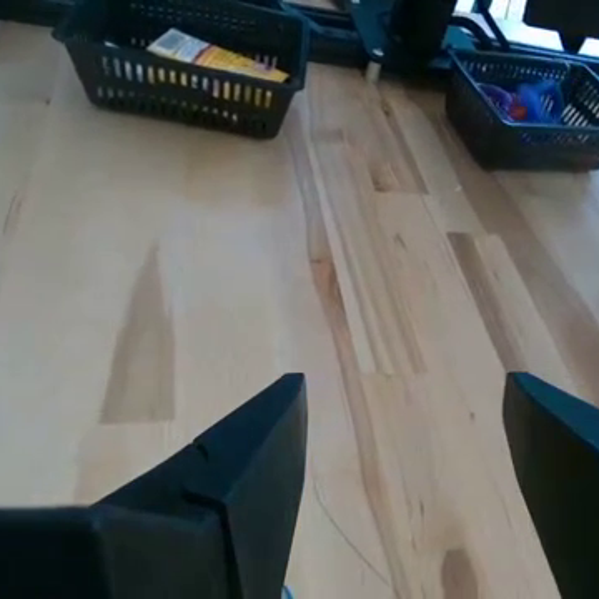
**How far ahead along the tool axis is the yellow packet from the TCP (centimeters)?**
About 34.3 centimeters

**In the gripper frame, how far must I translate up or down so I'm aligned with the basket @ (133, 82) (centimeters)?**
Up by 6.5 centimeters

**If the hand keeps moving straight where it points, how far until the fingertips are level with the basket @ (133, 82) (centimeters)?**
About 29.0 centimeters

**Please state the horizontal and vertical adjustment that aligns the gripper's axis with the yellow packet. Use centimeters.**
Left by 13.9 centimeters, up by 9.1 centimeters

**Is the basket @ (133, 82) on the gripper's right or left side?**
Left

